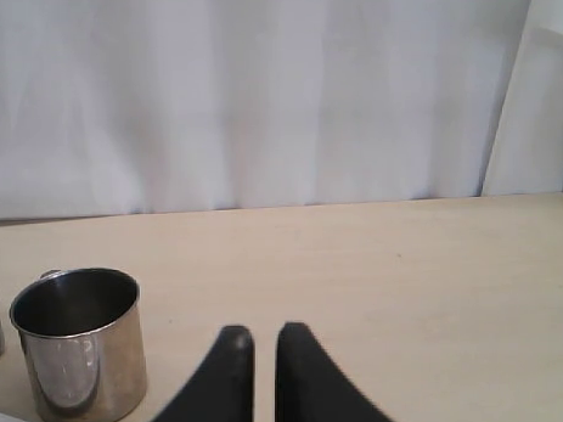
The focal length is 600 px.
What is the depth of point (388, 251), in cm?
62.6
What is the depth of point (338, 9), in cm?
62.8
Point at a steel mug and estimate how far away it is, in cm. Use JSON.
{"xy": [77, 321], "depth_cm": 44.2}
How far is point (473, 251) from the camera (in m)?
0.623
